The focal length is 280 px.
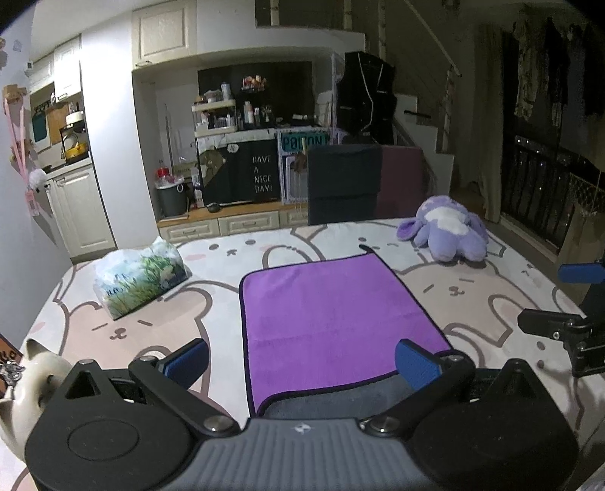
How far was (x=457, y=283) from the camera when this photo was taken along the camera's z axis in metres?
0.507

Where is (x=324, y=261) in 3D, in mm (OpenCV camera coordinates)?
(47, -27, 572)

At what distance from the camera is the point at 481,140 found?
2.341m

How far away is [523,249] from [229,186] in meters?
2.717

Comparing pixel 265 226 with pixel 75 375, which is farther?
pixel 265 226

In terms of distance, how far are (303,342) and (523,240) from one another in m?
2.950

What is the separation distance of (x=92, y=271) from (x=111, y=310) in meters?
0.253

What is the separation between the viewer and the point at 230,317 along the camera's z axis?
452 mm

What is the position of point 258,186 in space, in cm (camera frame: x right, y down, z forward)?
(-33.5, -70.3, 213.5)

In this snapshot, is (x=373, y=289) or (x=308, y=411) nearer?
(x=308, y=411)

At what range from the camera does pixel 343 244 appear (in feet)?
2.081

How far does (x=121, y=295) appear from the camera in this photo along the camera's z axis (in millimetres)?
425

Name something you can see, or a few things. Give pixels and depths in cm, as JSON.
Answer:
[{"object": "tissue pack", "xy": [140, 280], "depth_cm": 44.8}, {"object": "purple towel", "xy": [333, 317], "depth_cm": 44.0}, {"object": "purple plush toy", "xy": [446, 234], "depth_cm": 54.9}, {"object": "dark chair", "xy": [344, 185], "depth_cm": 129.6}]

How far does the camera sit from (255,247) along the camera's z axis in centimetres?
63.4

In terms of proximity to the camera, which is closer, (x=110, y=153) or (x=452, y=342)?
(x=452, y=342)

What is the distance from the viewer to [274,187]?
85.17 inches

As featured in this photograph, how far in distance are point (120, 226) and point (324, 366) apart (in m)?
2.276

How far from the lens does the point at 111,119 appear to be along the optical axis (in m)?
1.472
